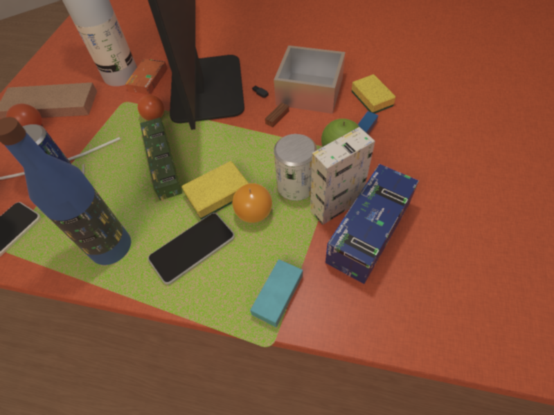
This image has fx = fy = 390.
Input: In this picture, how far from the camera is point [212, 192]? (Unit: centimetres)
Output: 72.1 centimetres
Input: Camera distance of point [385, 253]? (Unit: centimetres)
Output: 66.9 centimetres
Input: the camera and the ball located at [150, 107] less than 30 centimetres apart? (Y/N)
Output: N
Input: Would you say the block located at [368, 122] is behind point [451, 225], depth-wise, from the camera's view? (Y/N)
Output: Y
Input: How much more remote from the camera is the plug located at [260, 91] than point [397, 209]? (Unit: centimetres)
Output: 26.8 centimetres
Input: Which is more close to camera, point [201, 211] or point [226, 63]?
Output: Point [201, 211]
